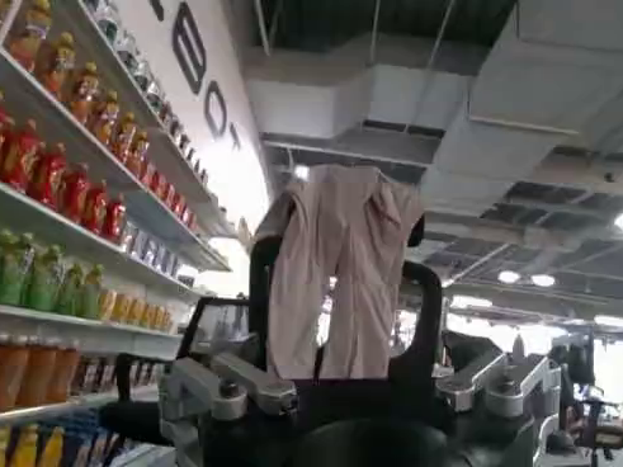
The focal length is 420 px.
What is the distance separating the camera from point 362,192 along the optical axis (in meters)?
0.640

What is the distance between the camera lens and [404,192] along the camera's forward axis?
2.105 feet

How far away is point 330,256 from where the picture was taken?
61.2cm

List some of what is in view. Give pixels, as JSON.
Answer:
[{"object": "pale beige cloth", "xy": [349, 272]}]

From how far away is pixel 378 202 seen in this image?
2.073 feet
